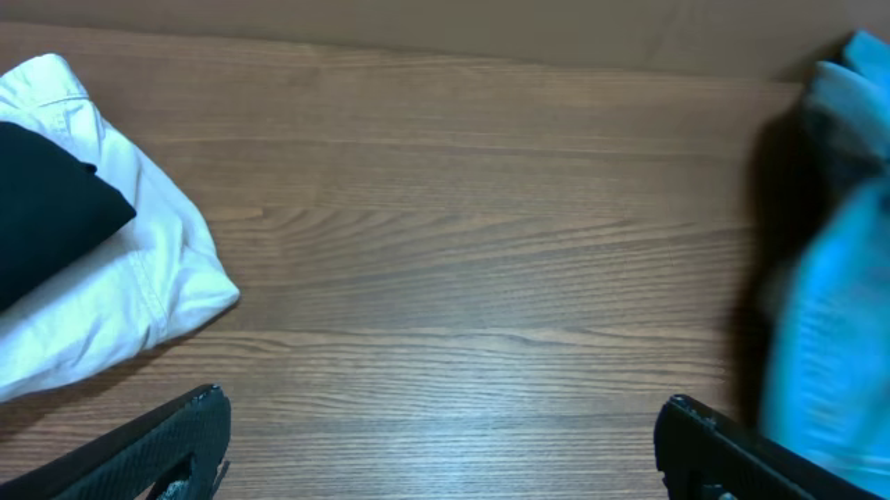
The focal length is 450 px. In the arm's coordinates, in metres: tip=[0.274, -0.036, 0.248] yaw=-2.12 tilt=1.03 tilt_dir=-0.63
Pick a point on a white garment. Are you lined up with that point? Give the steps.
White garment: pixel (146, 286)
Spot straight below the gripper: (392, 497)
Offset right in the picture ≈ -0.184 m
Offset up in the picture ≈ 0.124 m
Picture right, in the arm's axes = (cos(yaw), sin(yaw)) = (cos(-2.12), sin(-2.12)) = (-0.522, -0.853)
Picture up, in the arm's axes = (-sin(yaw), cos(yaw)) = (0.853, -0.522)
Move = offset right * picture right + offset up * picture up = -0.184 * (-0.522, -0.853) + 0.124 * (0.853, -0.522) = (0.202, 0.092) m
Goal = tip + move = (0.274, -0.036) + (0.202, 0.092) = (0.476, 0.056) m
Length of the move = sqrt(0.202^2 + 0.092^2) = 0.222 m
Lined up (within 0.02 m)? 0.222 >= 0.02, so no
